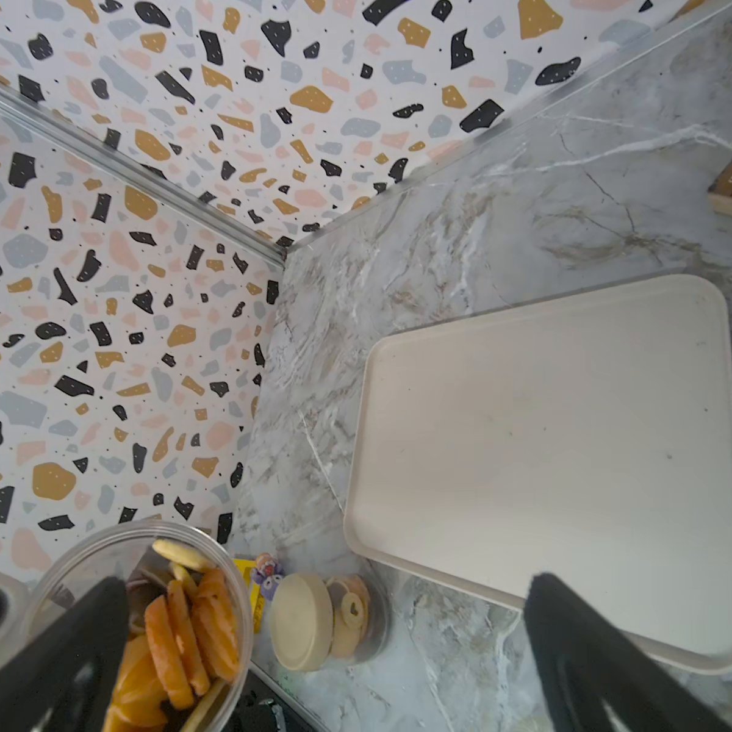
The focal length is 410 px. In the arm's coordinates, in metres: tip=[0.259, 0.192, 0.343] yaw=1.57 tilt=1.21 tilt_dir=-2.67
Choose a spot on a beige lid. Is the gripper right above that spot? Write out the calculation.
Beige lid: pixel (326, 621)
Where the gripper would land: (698, 615)
Offset right in the picture ≈ -0.272 m
Offset up in the picture ≈ -0.007 m
Picture right, in the arm's axes = (cos(yaw), sin(yaw)) = (cos(1.57), sin(1.57)) = (0.001, 1.000)
Picture up, in the arm's axes = (-sin(yaw), cos(yaw)) = (-1.000, 0.001)
Move = offset right × picture right + offset up × picture up = -0.272 × (0.001, 1.000) + (-0.007) × (-1.000, 0.001) = (0.007, -0.272) m
Target = tip + move = (0.259, 0.192) + (0.007, -0.272) = (0.266, -0.080) m
Length of the move = √(0.007² + (-0.272)²) = 0.272 m
Lined up (within 0.02 m)? 0.272 ≥ 0.02, so no
